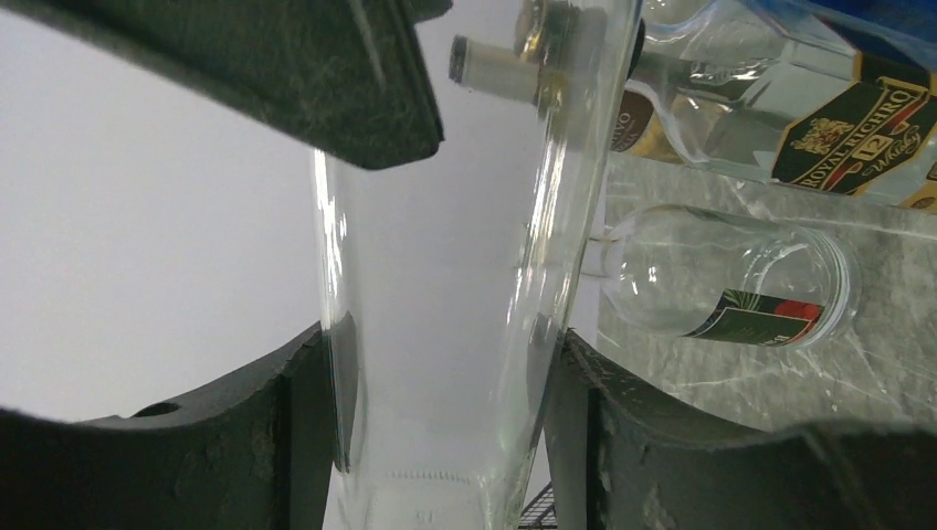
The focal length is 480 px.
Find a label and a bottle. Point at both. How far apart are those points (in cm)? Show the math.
Label: pixel (753, 319), depth ≈ 30.7 cm
Bottle: pixel (717, 276), depth ≈ 29.6 cm
Gap across the image ≈ 4.1 cm
Depth gap = 30.7 - 29.6 = 1.1 cm
Distance = sqrt(gap across the image^2 + depth gap^2) = sqrt(4.1^2 + 1.1^2) = 4.2 cm
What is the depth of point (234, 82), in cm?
6.1
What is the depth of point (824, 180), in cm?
22.1
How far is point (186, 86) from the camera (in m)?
0.061
